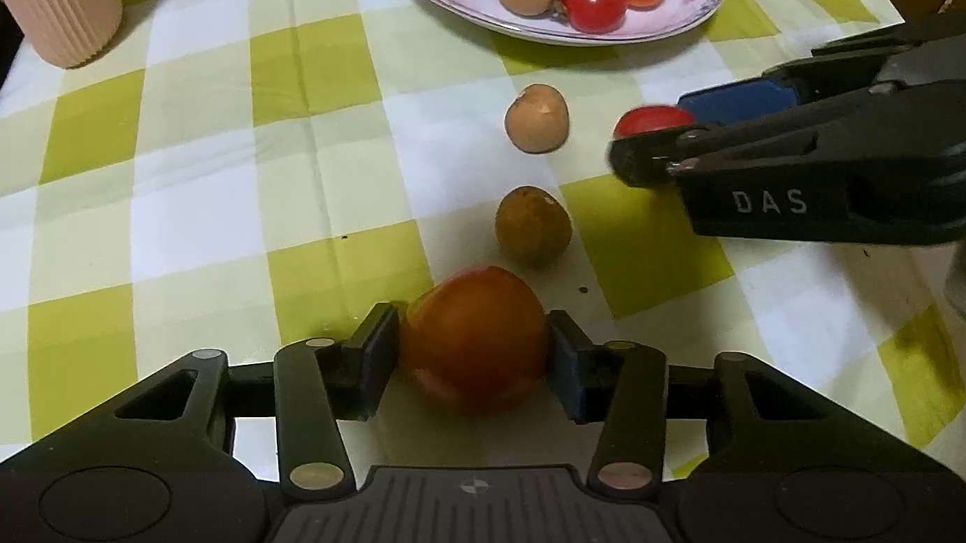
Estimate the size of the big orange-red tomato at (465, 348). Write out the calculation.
Physical span ≈ 3.9 cm
Endpoints: (414, 378), (541, 305)
Span in pixels = √((541 - 414)² + (378 - 305)²) = 146 px
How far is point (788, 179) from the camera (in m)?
0.100
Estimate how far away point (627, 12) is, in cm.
23.5
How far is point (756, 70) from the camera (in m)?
0.236
